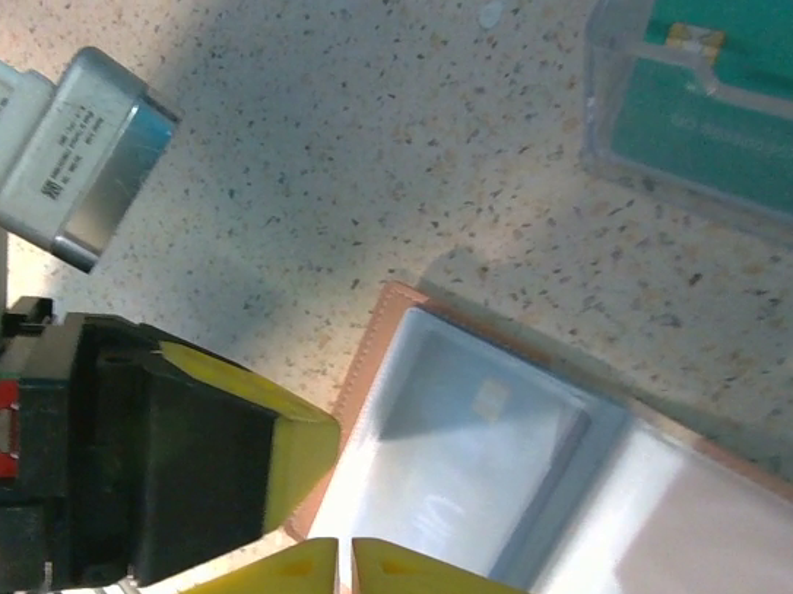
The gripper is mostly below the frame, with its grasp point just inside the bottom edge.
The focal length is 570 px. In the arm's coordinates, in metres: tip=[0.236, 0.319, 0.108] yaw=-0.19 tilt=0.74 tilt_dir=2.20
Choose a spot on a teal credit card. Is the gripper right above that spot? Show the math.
Teal credit card: at (673, 129)
Going straight down, the gripper lands at: (506, 480)
Error right in the picture: about 0.043 m
Error up in the picture: about 0.089 m
Picture right, in the arm's axes = (cos(yaw), sin(yaw)) = (cos(-0.19), sin(-0.19)) = (0.982, -0.189)
Picture up, in the arm's axes = (-sin(yaw), cos(yaw)) = (0.189, 0.982)
Move = error right * picture right + error up * picture up = 0.043 * (0.982, -0.189) + 0.089 * (0.189, 0.982) = (0.059, 0.079) m
New position = tip + move = (0.236, 0.319) + (0.059, 0.079) = (0.295, 0.398) m
Distance to move = sqrt(0.059^2 + 0.079^2) = 0.099 m
Lined up (within 0.02 m)? 0.099 >= 0.02, so no
